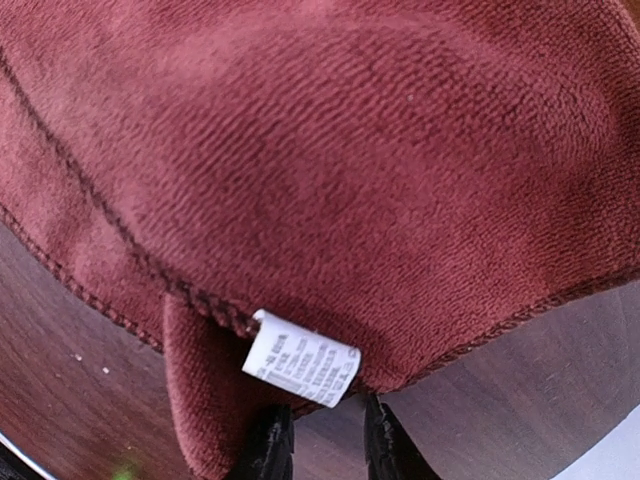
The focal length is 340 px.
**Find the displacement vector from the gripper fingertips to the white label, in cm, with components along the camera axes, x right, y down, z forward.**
-0.8, -2.8, -2.1

